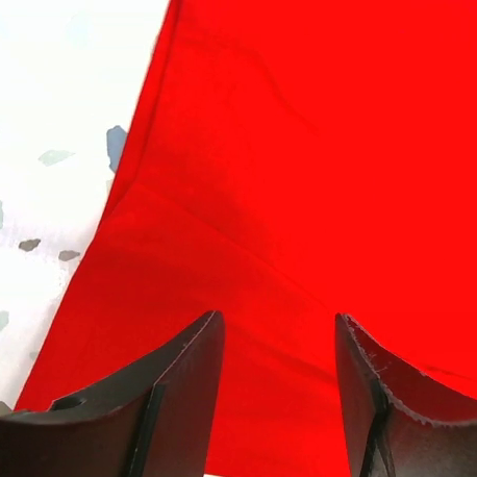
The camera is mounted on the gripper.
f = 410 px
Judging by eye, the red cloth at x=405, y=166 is twenty-five centimetres from the camera.
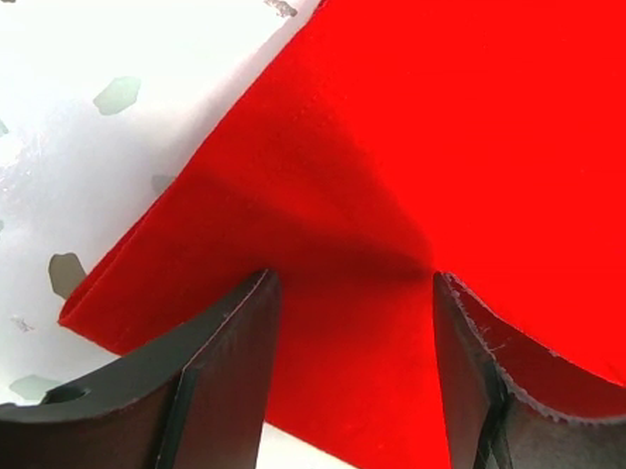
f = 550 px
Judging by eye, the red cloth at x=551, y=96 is seventeen centimetres from the camera.
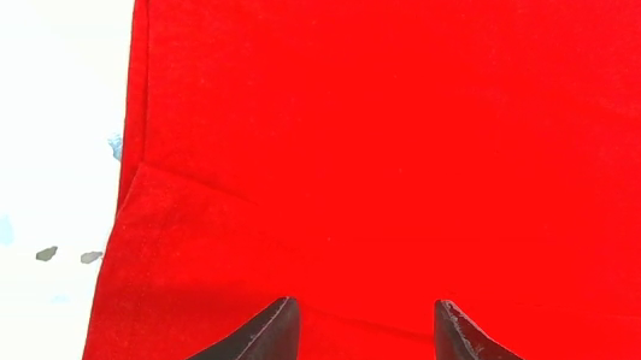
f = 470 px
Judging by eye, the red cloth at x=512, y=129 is twenty-nine centimetres from the camera.
